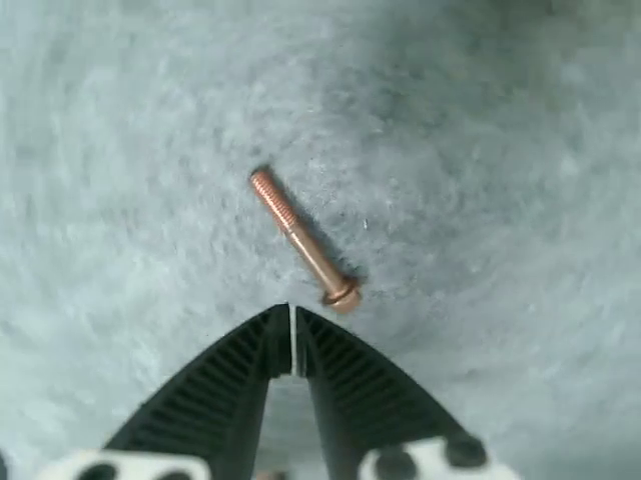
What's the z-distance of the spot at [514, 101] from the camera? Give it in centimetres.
Around 18.9 centimetres.
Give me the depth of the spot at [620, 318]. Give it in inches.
Estimated at 9.1 inches.
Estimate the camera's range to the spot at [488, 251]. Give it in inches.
It's 8.5 inches away.
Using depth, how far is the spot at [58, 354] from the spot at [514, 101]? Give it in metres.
About 0.243 metres apart.
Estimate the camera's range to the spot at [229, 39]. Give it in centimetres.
Its depth is about 17.6 centimetres.
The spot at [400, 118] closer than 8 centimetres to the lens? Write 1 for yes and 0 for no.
0
